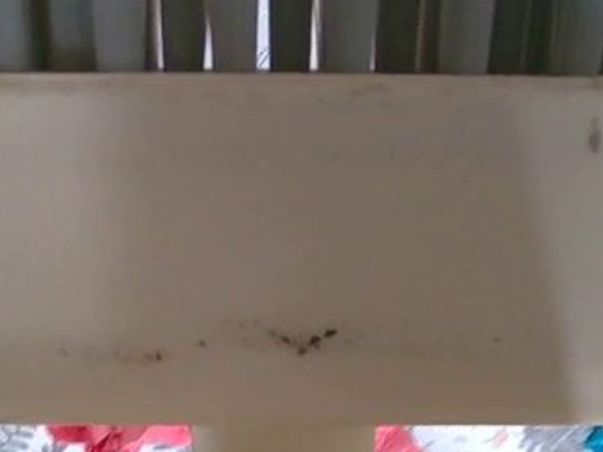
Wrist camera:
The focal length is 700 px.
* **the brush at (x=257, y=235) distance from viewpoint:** 0.06 m.
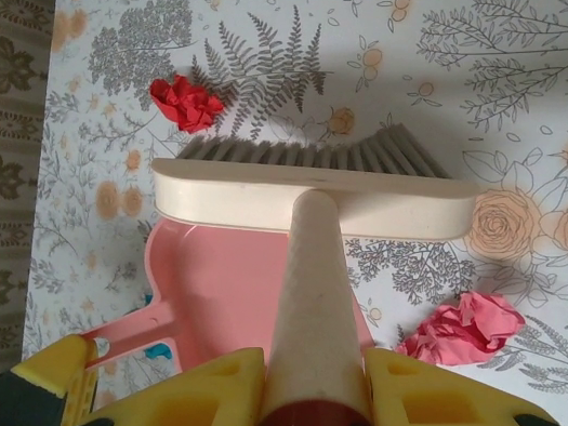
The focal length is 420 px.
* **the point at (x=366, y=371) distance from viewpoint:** 0.09 m.
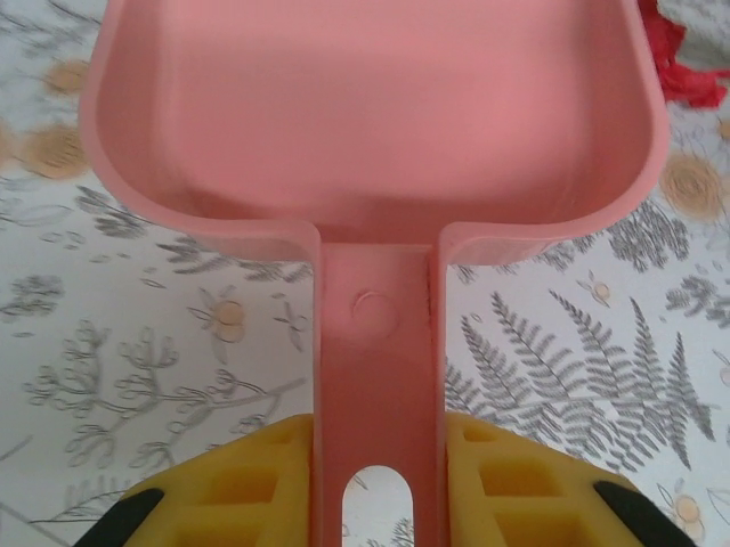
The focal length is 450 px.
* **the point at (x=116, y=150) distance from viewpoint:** 0.10 m.
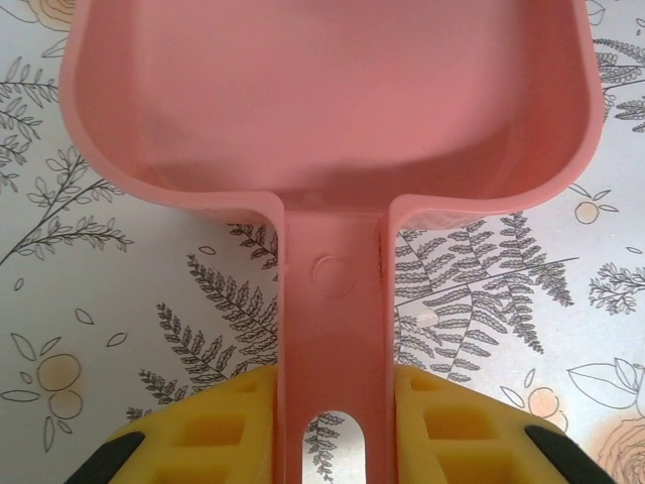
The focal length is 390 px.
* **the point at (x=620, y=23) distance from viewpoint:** 0.14 m.
